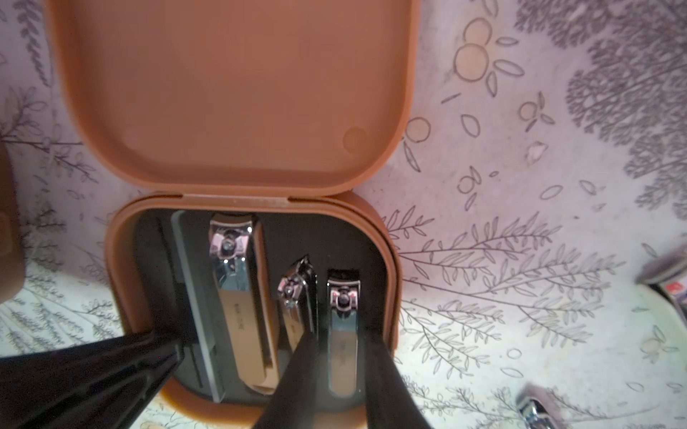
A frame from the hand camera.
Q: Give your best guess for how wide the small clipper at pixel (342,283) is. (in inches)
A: Around 0.5 inches across.
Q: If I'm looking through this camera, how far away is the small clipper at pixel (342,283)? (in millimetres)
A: It's roughly 93 millimetres from the lens.
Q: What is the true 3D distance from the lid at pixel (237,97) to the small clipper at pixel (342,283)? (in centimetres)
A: About 7.1 centimetres apart.
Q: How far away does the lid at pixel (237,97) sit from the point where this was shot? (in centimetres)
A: Around 7.9 centimetres.
